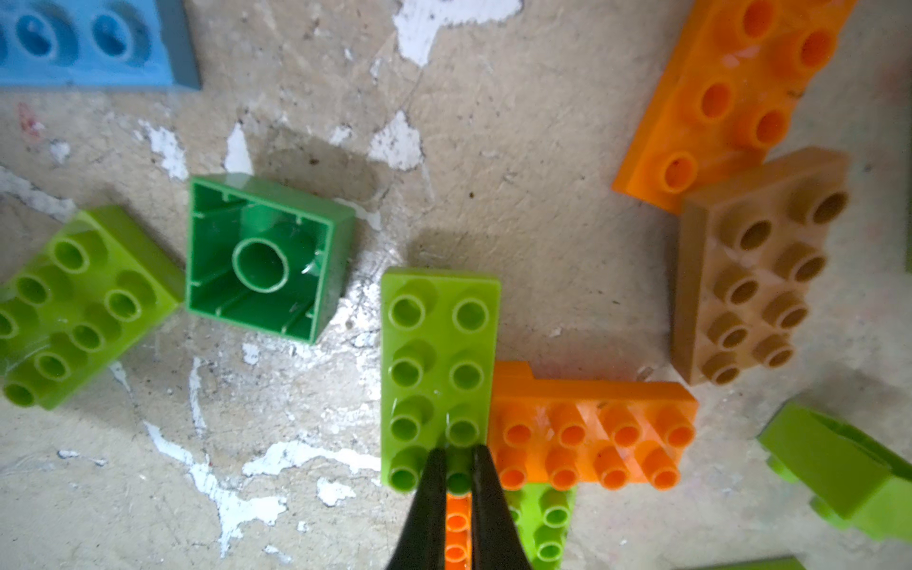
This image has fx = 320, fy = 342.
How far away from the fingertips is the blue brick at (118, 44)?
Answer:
12.8 centimeters.
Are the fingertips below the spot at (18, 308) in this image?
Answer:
Yes.
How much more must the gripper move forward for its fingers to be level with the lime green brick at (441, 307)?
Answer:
0.9 centimeters.
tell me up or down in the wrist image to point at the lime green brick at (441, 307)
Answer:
Up.
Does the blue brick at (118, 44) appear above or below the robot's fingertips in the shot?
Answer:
Above.
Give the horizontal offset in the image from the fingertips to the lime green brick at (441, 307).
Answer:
0.4 centimeters left.
